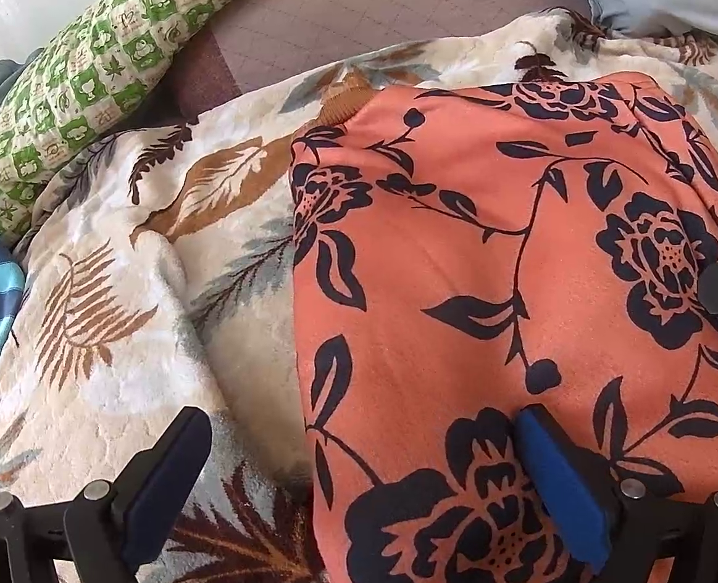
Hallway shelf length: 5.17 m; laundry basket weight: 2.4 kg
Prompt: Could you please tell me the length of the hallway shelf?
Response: 5.17 m

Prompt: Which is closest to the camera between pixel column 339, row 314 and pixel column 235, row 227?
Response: pixel column 339, row 314

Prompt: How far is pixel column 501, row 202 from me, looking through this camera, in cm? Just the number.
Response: 14

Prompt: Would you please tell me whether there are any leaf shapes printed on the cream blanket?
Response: Yes, the cream blanket has leaf shapes printed on it.

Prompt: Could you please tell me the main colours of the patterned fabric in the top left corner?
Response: Green and white

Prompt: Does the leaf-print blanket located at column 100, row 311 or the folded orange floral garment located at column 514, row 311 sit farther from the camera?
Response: leaf-print blanket

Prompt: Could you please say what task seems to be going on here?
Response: Folding or handling a garment

